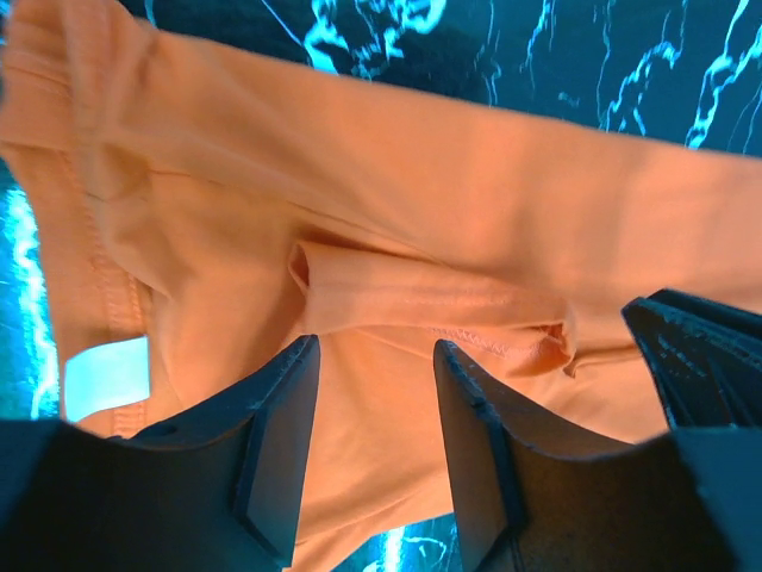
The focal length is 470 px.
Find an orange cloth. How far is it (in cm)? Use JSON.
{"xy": [233, 201], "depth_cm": 16.9}
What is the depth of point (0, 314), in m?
0.161
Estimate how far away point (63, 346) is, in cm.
16.9
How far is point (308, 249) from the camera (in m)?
0.177
